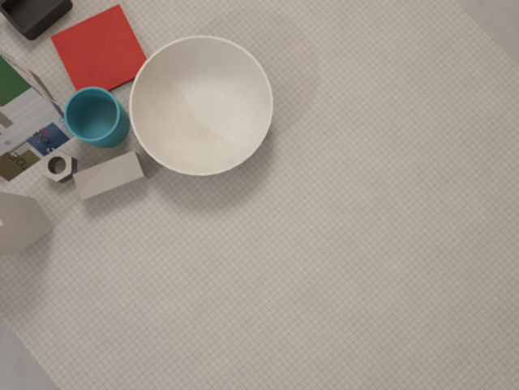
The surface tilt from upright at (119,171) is 90 degrees.
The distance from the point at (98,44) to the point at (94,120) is 111 mm.
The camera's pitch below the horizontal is 84 degrees.
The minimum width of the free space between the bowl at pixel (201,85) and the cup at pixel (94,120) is 13 mm.
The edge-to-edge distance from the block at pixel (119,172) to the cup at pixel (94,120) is 23 mm.
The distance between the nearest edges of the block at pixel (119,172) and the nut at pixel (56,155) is 7 mm.
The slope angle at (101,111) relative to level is 0 degrees.
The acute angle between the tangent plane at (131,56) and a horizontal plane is 0 degrees.
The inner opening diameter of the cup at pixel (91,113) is 66 mm.
